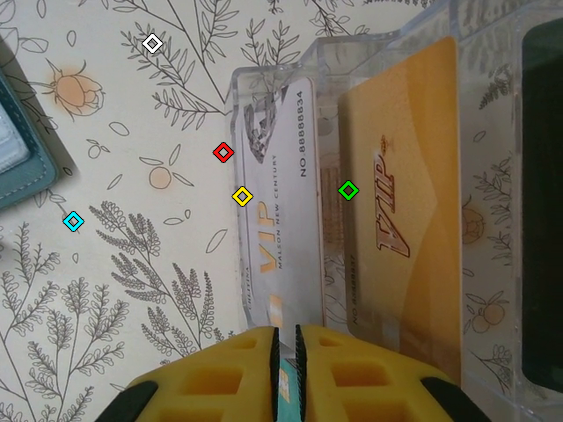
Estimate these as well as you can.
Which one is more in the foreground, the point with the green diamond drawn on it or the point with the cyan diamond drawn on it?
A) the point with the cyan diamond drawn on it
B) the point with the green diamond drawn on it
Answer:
B)
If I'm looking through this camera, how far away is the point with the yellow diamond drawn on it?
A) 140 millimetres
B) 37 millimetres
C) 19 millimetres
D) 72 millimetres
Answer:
A)
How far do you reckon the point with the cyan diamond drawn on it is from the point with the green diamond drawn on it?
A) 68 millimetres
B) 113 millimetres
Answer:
B)
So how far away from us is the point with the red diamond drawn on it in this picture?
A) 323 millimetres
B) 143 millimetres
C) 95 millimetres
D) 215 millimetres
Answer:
B)
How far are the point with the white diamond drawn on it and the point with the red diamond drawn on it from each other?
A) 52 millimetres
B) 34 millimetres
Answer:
A)
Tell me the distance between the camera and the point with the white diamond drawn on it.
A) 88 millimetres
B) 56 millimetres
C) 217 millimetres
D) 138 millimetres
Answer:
D)
